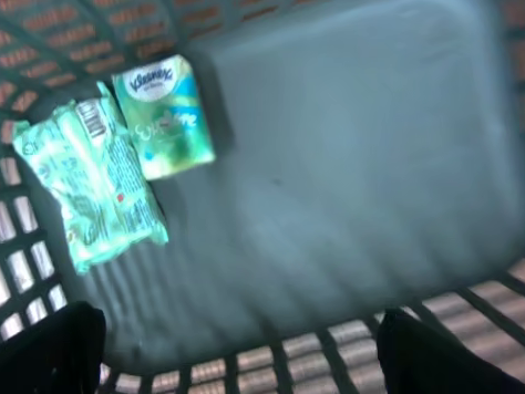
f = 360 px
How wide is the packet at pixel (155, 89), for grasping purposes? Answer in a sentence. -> The span of the packet at pixel (155, 89) from edge to edge is 5.1 cm.
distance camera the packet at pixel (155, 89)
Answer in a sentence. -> The packet at pixel (155, 89) appears at a camera distance of 23.8 cm.
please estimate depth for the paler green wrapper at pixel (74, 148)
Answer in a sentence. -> Measured from the camera, the paler green wrapper at pixel (74, 148) is 25.1 cm away.
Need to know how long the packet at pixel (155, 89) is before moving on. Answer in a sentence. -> At its longest, the packet at pixel (155, 89) measures roughly 7.3 cm.
